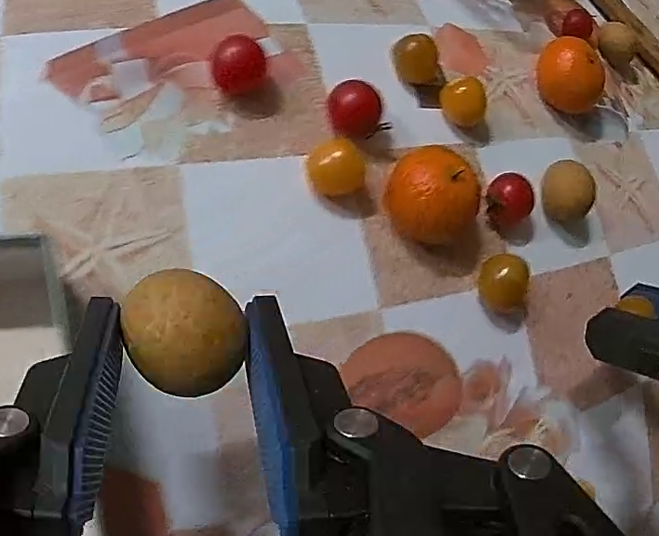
<question>Distance, point 640,81 to point 396,1 in millimetres?</question>
<answer>Around 177 mm, point to point.</answer>
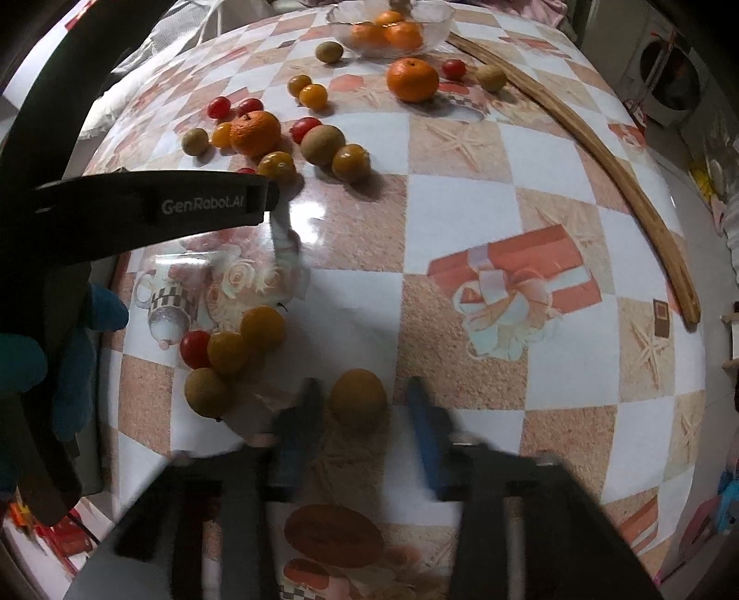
<question>Distance, point 594,302 to point 200,293 in millimetres?</question>
<answer>Around 231 mm, point to point.</answer>
